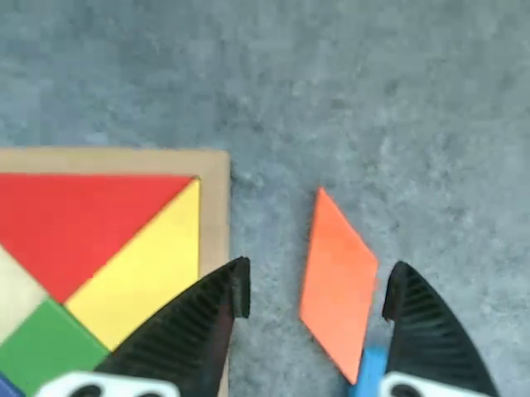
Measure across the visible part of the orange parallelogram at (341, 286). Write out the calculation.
Real span ≈ 2.7 cm
Edge pixels: (303, 280), (374, 291)
Span in pixels = √((374 − 303)² + (291 − 280)²) = 72 px
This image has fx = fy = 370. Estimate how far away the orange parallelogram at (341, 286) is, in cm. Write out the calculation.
Distance from the camera = focal length × real span / span in pixels = 370 × 2.7 / 72 = 13.9 cm
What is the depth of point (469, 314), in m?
0.149
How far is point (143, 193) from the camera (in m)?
0.138
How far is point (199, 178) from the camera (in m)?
0.138
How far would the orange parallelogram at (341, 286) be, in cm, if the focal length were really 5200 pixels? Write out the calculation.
Distance from the camera = focal length × real span / span in pixels = 5200 × 2.7 / 72 = 195.0 cm
